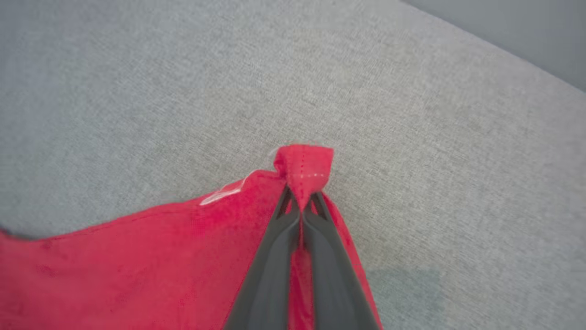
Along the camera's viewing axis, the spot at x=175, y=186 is 15.1 cm out.
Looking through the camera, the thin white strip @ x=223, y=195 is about 14.2 cm away.
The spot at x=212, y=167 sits 15.1 cm from the camera.
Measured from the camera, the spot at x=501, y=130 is 14.9 cm away.
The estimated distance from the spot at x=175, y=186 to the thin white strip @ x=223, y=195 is 3.7 cm.
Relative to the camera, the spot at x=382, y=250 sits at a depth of 13.7 cm.
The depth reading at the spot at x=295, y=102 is 15.6 cm.
